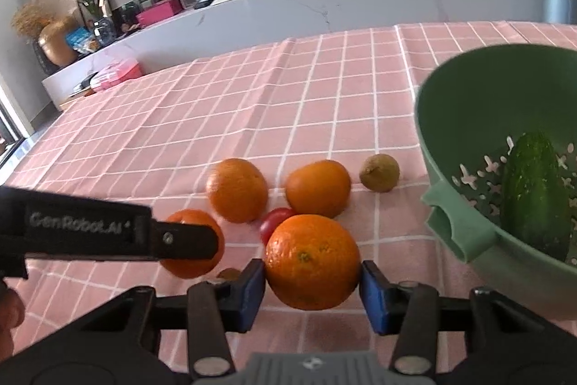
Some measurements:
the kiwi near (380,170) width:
0.027 metres
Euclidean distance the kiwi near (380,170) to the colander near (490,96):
0.097 metres
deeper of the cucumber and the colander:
the colander
